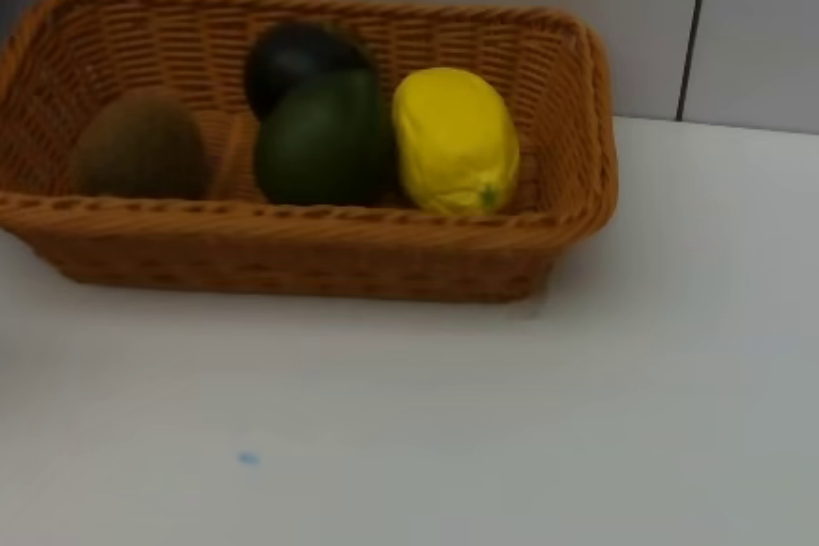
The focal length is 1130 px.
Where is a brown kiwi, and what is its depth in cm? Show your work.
Position in the image: (141, 149)
Opposite edges: (78, 141), (203, 145)
Span in pixels = √((203 − 78)² + (145 − 141)²) = 125 px
Real span ≈ 5.8 cm
Distance = focal length × real span / span in pixels = 1130 × 5.8 / 125 = 52.4 cm
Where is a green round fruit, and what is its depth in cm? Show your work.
Position in the image: (325, 145)
Opposite edges: (256, 146), (392, 134)
Span in pixels = √((392 − 256)² + (146 − 134)²) = 137 px
Real span ≈ 6.4 cm
Distance = focal length × real span / span in pixels = 1130 × 6.4 / 137 = 52.8 cm
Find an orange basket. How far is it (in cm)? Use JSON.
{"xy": [96, 42], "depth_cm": 61.5}
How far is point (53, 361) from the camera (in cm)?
51.9
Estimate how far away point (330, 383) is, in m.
0.522
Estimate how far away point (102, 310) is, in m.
0.545
